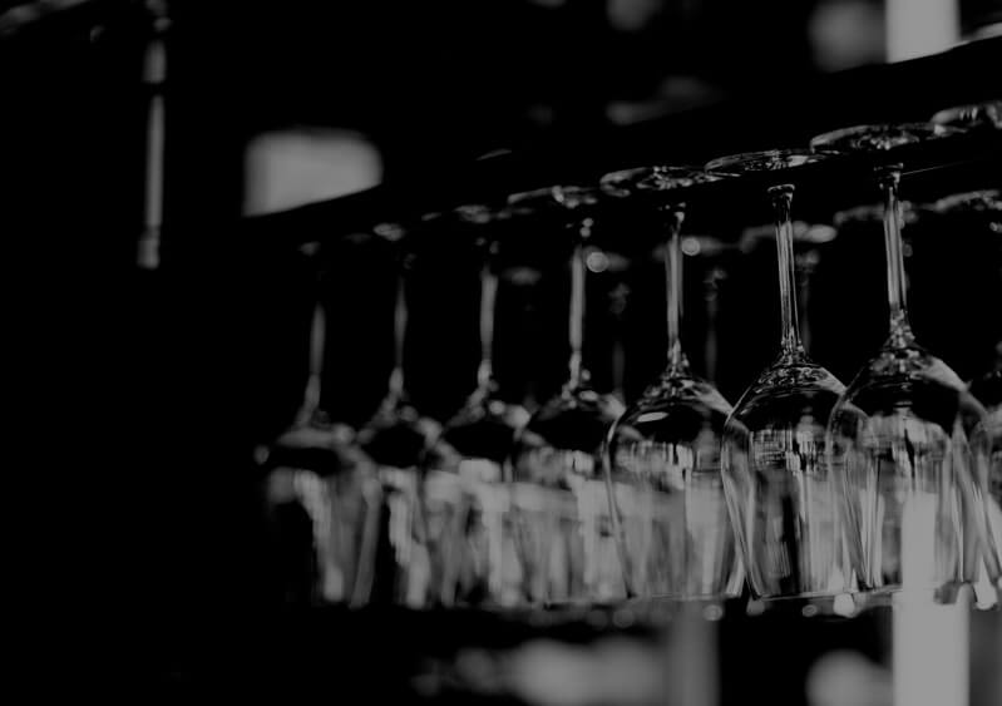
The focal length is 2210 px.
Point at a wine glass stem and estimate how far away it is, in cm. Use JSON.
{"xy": [894, 252], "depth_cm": 103.6}
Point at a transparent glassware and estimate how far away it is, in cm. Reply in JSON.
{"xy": [902, 425], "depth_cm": 101.0}
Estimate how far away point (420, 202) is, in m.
1.170
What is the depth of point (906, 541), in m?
1.010
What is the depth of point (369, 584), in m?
1.369
